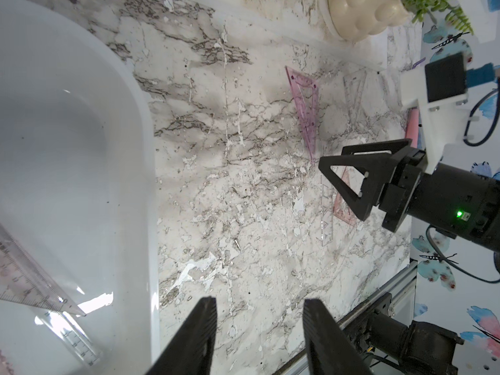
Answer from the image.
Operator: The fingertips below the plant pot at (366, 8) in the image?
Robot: yes
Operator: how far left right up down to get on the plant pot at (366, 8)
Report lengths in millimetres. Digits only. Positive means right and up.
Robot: (134, 147)
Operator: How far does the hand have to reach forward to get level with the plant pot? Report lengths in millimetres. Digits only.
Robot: 275
